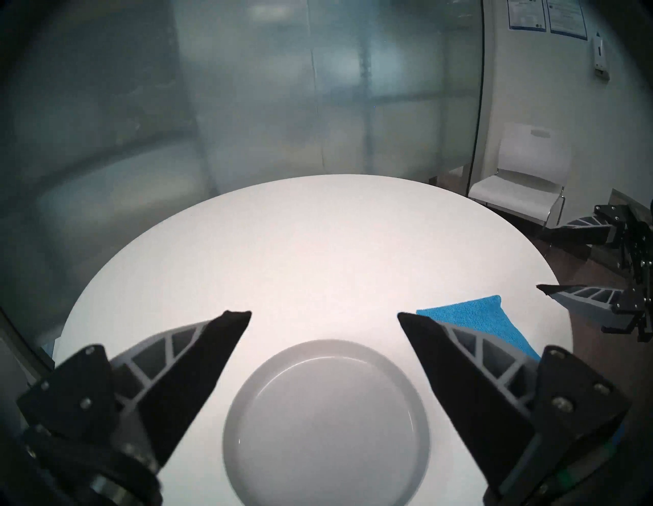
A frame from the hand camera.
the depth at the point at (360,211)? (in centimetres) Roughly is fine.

approximately 59cm

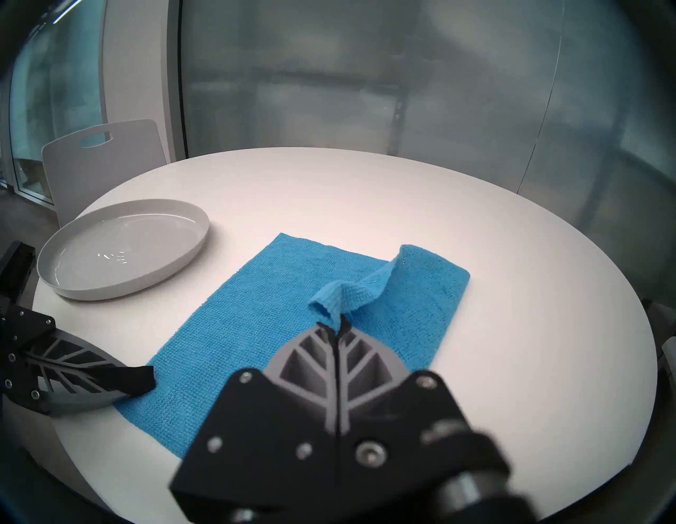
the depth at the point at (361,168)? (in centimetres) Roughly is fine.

approximately 62cm

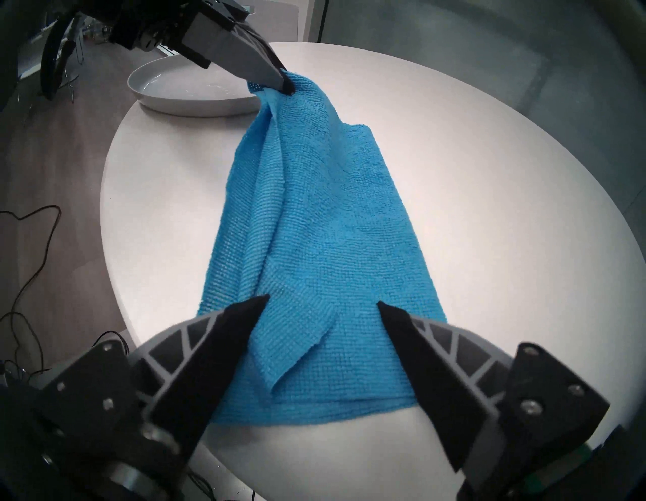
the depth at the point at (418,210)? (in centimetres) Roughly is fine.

approximately 20cm

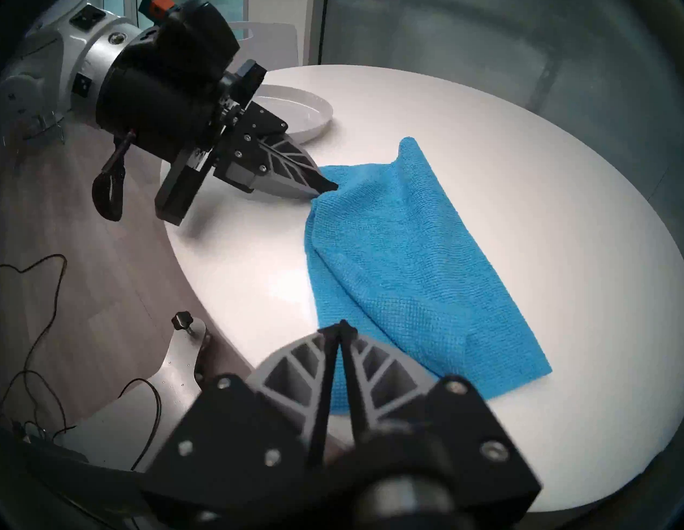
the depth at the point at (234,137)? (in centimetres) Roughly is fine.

approximately 17cm

